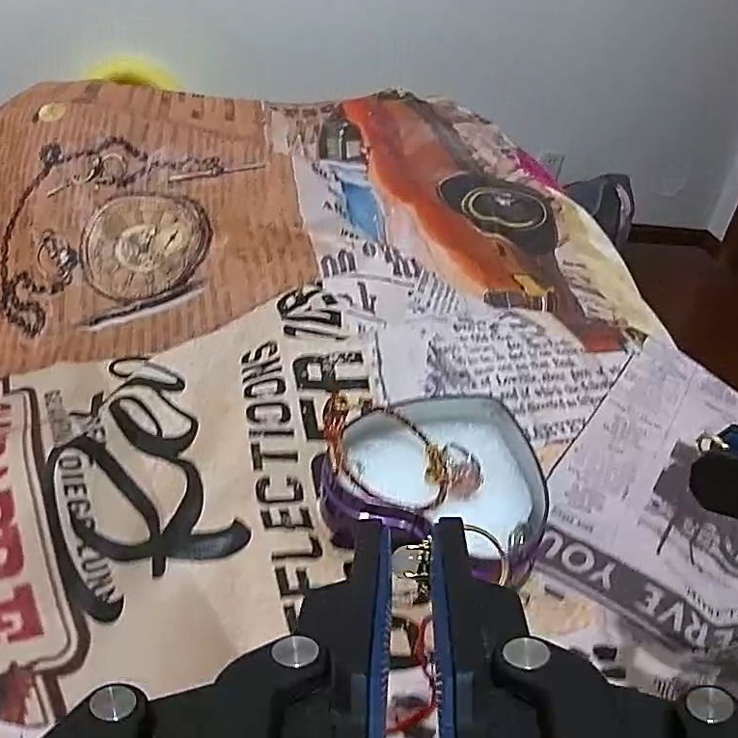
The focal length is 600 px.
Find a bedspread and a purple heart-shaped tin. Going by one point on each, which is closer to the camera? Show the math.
Bedspread: at (75, 344), depth: about 43.5 cm
Purple heart-shaped tin: at (514, 480), depth: about 27.2 cm
Depths: 27.2 < 43.5
Closer to the camera: purple heart-shaped tin
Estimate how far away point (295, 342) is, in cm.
34.3
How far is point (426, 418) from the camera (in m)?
0.290
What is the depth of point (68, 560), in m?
0.229
